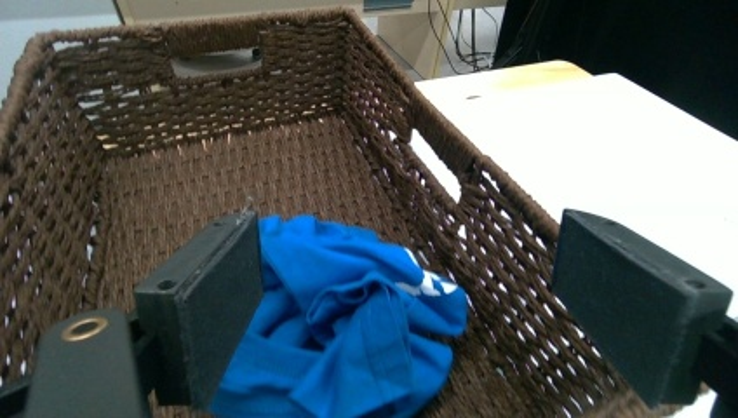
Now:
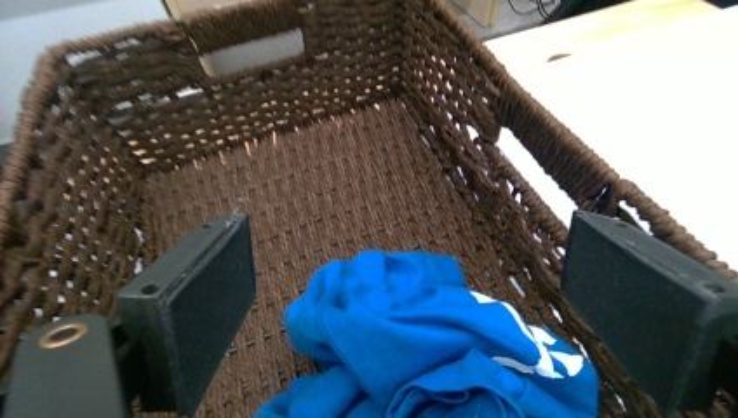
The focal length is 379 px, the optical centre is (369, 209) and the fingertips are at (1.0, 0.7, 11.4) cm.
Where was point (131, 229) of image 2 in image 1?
[89, 200]
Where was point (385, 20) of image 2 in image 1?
[330, 48]
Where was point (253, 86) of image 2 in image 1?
[214, 90]
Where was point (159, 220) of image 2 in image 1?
[116, 195]
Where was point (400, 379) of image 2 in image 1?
[318, 287]
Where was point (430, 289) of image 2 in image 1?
[348, 237]
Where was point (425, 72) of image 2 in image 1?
[360, 91]
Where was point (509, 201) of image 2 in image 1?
[416, 185]
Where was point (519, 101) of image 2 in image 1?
[421, 106]
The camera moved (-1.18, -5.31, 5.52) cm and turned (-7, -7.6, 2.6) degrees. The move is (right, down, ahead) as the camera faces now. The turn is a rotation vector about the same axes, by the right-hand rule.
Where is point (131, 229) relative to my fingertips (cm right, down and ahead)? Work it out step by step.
In image 1: (89, 200)
Lens distortion: small
Corrected for the turn = (89, 200) rotated by (7, 7.6, -2.6) degrees = (157, 167)
Disparity in y = 167 - 229 = -62 px
Pixels from centre = 167 - 209 = -42 px
Depth = (focal length * move down - pixels from centre * move ahead) / disparity = (379 * (-5.31) - (-42) * 5.52) / (-62) = (-2012.49 - (-231.84)) / (-62) = -1780.65 / (-62) = 28.7 cm
Right of the camera ~ -18.2 cm
Down from the camera ~ 1.5 cm
From the fingertips = (right, down, depth) - fingertips = (-18.2, 1.5, 28.7) - (1.0, 0.7, 11.4) = (-19.2, 0.8, 17.3) cm
Would closing now pinch that exact spot? no
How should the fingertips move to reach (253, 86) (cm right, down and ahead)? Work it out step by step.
In image 1: (214, 90)
Lens distortion: small
Corrected for the turn = (214, 90) rotated by (7, 7.6, -2.6) degrees = (258, 50)
Disparity in y = 50 - 86 = -36 px
Pixels from centre = 50 - 209 = -159 px
Depth = (focal length * move down - pixels from centre * move ahead) / disparity = (379 * (-5.31) - (-159) * 5.52) / (-36) = (-2012.49 - (-877.68)) / (-36) = -1134.81 / (-36) = 31.5 cm
Right of the camera = (x - centre x) * depth / focal length = (253 - 369) * 31.5 / 379 = -9.6 cm
Down from the camera = (y - centre y) * depth / focal length = (86 - 209) * 31.5 / 379 = -10.2 cm
From the fingertips = (right, down, depth) - fingertips = (-9.6, -10.2, 31.5) - (1.0, 0.7, 11.4) = (-10.6, -10.9, 20.1) cm
Would closing now pinch that exact spot? no
